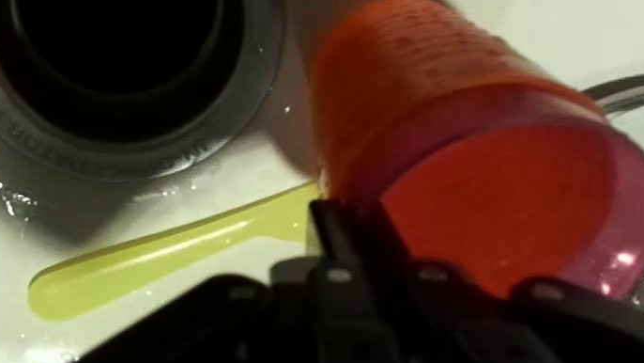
The range offset of pixel (x=245, y=204) beyond the drain @ (x=113, y=12) is 3.6 centimetres.
When pixel (x=59, y=81) and the cup @ (x=456, y=107) are compared by distance to the camera, the closer is the cup @ (x=456, y=107).
The distance between the camera and pixel (x=159, y=284) comes out to 26.8 centimetres.
